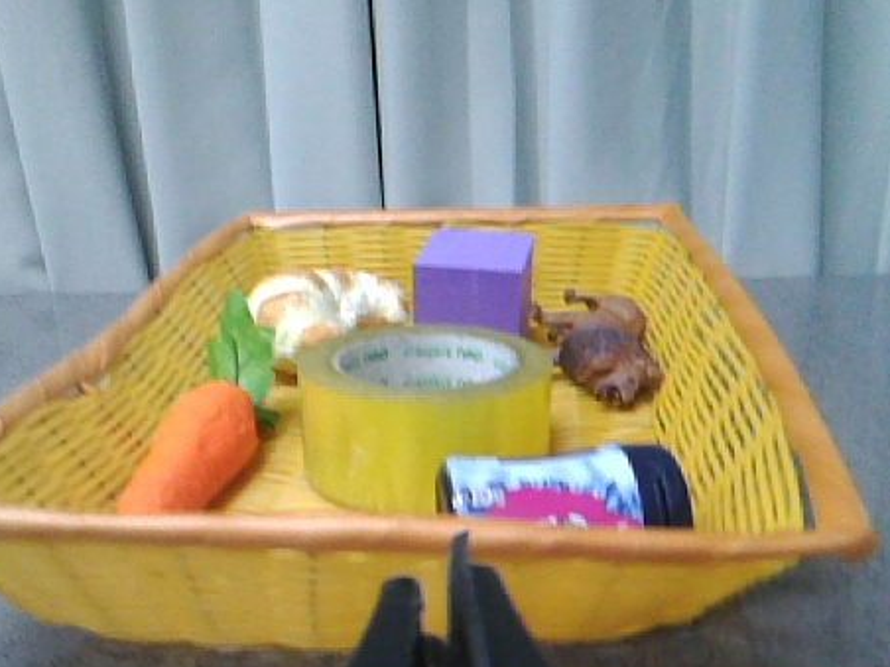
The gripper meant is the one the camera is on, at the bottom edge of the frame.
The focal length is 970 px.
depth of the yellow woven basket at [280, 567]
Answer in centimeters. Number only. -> 27.4
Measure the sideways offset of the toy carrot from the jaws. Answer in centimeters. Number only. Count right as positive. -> -9.6
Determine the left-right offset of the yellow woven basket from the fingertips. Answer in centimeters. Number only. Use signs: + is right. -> -4.5
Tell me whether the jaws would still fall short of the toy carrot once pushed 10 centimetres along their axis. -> yes
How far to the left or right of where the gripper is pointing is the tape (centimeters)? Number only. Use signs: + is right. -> -1.5
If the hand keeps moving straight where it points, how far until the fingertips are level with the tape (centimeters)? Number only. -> 24.8
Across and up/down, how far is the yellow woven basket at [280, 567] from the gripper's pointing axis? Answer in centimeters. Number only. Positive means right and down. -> -4.5, 7.4
